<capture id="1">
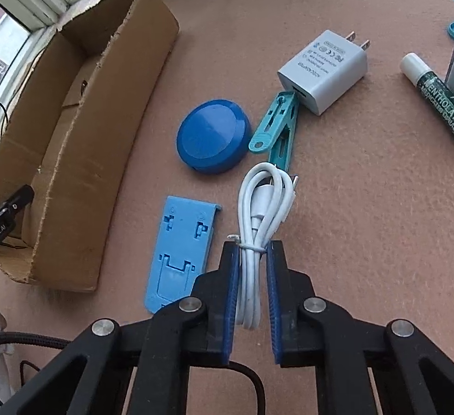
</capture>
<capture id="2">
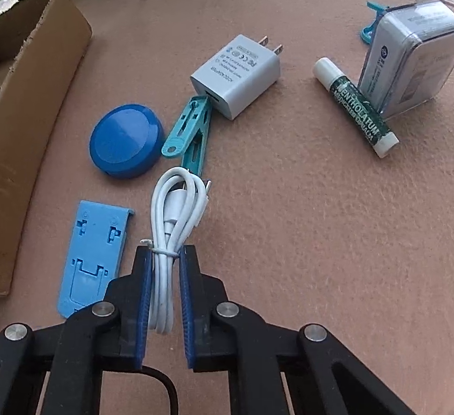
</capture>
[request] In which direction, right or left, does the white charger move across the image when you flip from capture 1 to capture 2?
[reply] left
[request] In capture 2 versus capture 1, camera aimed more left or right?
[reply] right
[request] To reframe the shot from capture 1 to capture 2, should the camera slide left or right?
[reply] right
